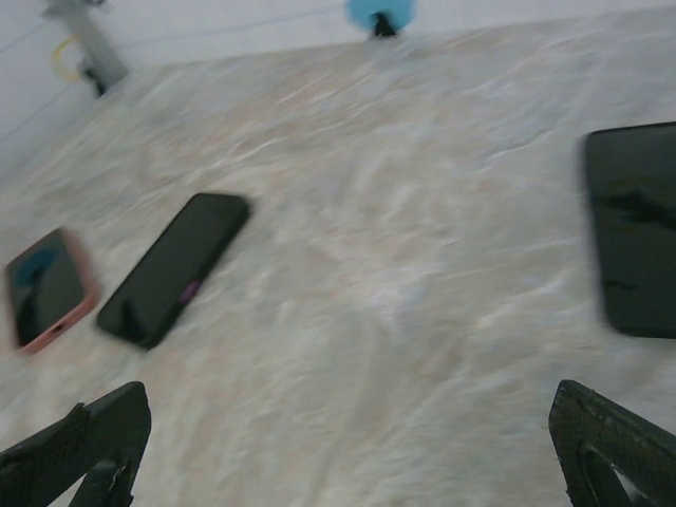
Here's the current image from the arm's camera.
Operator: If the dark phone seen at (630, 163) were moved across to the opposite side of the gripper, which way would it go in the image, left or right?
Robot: left
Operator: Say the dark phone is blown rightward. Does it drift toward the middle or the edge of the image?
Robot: the edge
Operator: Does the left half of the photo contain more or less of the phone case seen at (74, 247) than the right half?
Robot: more
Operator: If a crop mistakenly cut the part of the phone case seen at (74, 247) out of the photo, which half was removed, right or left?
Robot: left
